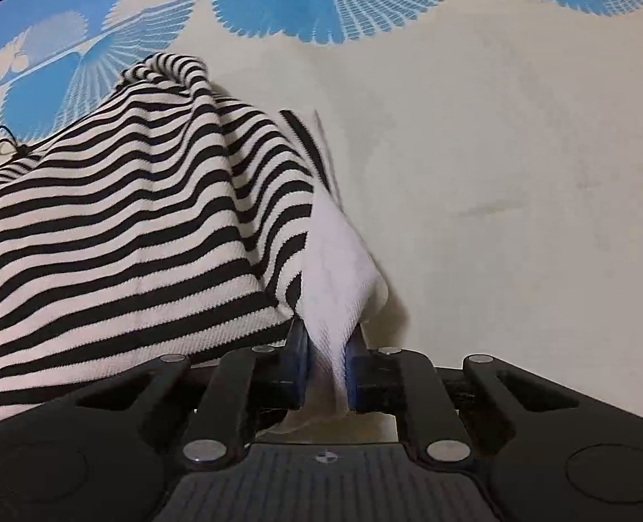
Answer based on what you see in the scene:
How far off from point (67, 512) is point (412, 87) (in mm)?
314

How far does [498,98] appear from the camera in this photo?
27.2 cm

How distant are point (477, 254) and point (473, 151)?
76 millimetres

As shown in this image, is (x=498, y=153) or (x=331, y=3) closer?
(x=498, y=153)

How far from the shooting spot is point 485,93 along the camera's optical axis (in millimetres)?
276

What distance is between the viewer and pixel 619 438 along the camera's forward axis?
0.171 feet

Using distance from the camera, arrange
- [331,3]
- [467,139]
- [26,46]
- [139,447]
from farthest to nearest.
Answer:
[26,46]
[331,3]
[467,139]
[139,447]

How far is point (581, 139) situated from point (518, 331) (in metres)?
0.156

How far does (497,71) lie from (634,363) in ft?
0.787

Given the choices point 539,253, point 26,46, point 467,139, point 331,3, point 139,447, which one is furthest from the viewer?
point 26,46

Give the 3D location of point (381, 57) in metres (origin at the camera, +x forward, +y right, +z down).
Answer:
(0.305, 0.049, -0.165)

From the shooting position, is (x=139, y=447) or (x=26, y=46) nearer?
(x=139, y=447)

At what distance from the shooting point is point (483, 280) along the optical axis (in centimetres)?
22.1

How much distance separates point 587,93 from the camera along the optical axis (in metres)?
0.264

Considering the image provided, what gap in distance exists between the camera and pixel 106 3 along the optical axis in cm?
43.6

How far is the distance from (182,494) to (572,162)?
0.952 feet

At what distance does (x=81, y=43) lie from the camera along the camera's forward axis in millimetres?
401

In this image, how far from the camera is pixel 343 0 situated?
13.68 inches

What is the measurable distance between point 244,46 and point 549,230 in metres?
0.297

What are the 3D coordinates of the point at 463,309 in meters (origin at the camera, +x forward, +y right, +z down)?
(0.216, 0.077, 0.027)

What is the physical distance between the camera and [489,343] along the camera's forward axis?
0.678 ft

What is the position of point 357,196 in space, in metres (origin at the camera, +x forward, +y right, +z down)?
(0.253, 0.022, -0.040)
